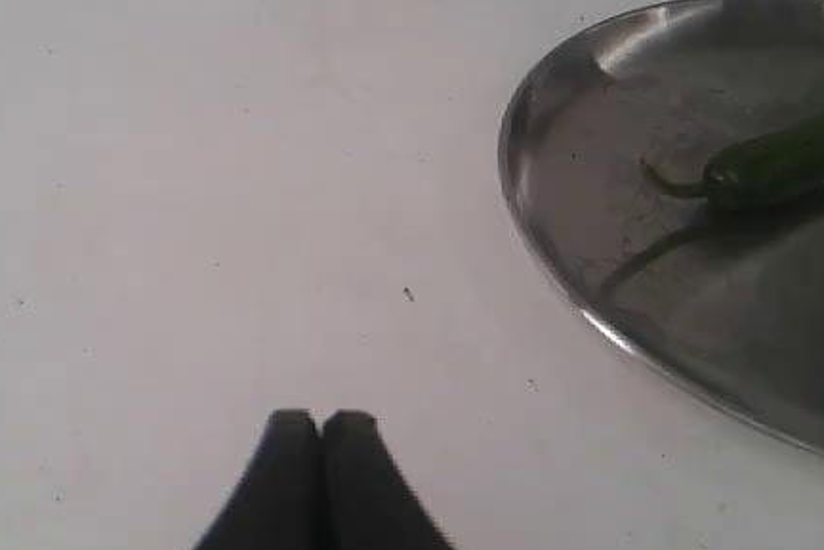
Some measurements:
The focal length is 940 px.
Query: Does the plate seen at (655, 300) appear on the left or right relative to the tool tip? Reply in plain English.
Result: From what I can see, right.
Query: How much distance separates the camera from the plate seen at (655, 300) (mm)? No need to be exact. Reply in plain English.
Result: The camera is 304 millimetres from the plate seen at (655, 300).
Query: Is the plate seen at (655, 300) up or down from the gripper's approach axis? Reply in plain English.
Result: To aim directly at the plate seen at (655, 300), the end effector must shift, in its own frame, down.
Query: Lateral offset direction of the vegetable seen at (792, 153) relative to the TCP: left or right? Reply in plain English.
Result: Hmm, right.
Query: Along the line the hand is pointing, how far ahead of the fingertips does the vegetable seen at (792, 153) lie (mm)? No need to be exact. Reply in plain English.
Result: Something like 216 millimetres.
